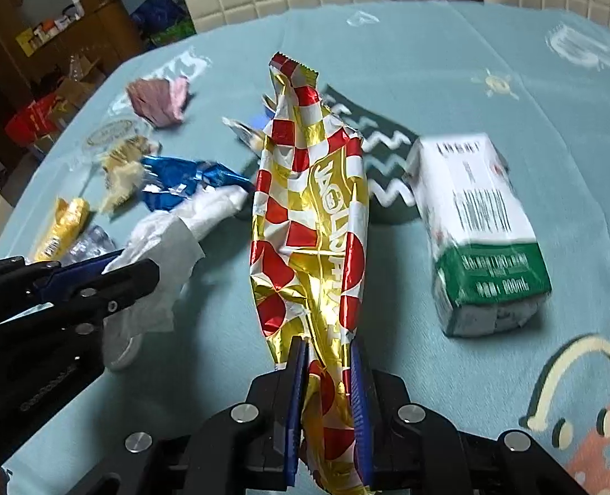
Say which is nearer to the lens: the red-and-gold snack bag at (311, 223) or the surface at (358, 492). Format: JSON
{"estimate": "surface at (358, 492)"}

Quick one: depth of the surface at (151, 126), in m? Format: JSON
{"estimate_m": 0.342}

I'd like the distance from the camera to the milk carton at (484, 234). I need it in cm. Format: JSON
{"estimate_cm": 13.6}

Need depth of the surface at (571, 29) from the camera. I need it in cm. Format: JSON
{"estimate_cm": 32.5}

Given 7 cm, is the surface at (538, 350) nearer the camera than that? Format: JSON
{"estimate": false}

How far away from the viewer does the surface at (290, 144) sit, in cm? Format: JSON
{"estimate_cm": 16.0}

